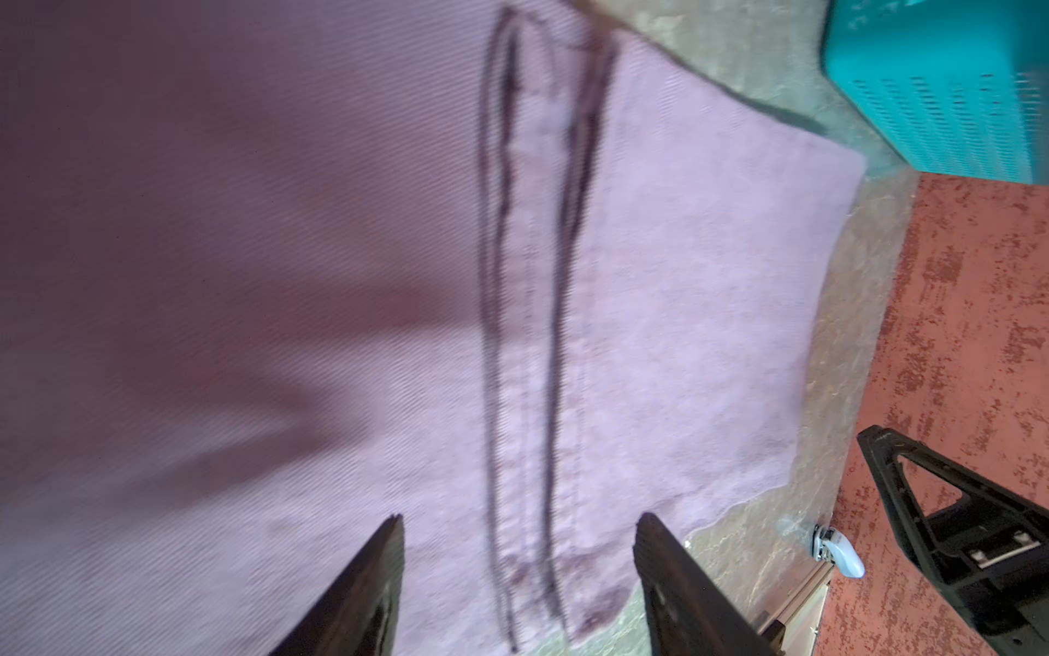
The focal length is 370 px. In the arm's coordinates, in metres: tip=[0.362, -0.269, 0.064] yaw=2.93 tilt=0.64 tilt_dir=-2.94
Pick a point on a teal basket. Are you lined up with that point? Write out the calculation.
Teal basket: at (941, 66)
Where the gripper would land if lowered straight down: (443, 452)
Gap right in the picture ≈ 0.268 m
Gap up in the picture ≈ 0.154 m
Picture right, in the arm's axes = (cos(yaw), sin(yaw)) = (cos(2.93), sin(2.93)) = (-0.978, 0.210)
Picture up, in the arm's axes = (-sin(yaw), cos(yaw)) = (-0.210, -0.978)
Move = gap right * picture right + gap up * picture up = 0.268 * (-0.978, 0.210) + 0.154 * (-0.210, -0.978) = (-0.294, -0.094) m
Target = tip + move = (0.362, -0.269) + (-0.294, -0.094) = (0.068, -0.363) m
Length of the move = sqrt((-0.294)^2 + (-0.094)^2) = 0.309 m
Lined up (within 0.02 m)? 0.309 >= 0.02, so no
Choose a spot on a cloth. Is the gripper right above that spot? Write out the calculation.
Cloth: at (275, 374)
Where the gripper would land if lowered straight down: (443, 452)
Gap right in the picture ≈ -0.045 m
Gap up in the picture ≈ 0.035 m
Picture right, in the arm's axes = (cos(yaw), sin(yaw)) = (cos(2.93), sin(2.93)) = (-0.978, 0.210)
Picture up, in the arm's axes = (-sin(yaw), cos(yaw)) = (-0.210, -0.978)
Move = gap right * picture right + gap up * picture up = -0.045 * (-0.978, 0.210) + 0.035 * (-0.210, -0.978) = (0.037, -0.044) m
Target = tip + move = (0.362, -0.269) + (0.037, -0.044) = (0.399, -0.313) m
Length of the move = sqrt(0.037^2 + (-0.044)^2) = 0.057 m
Lined up (within 0.02 m)? 0.057 >= 0.02, so no
